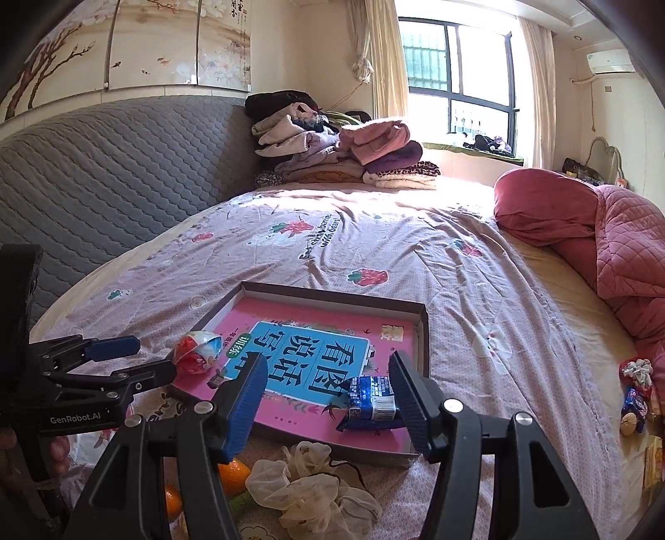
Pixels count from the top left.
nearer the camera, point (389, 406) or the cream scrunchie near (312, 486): the cream scrunchie near (312, 486)
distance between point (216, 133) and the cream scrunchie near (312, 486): 1.36 m
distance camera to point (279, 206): 0.83 m
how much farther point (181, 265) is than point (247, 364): 0.43 m
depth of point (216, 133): 0.99 m
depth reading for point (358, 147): 1.09 m
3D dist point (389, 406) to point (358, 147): 1.19 m
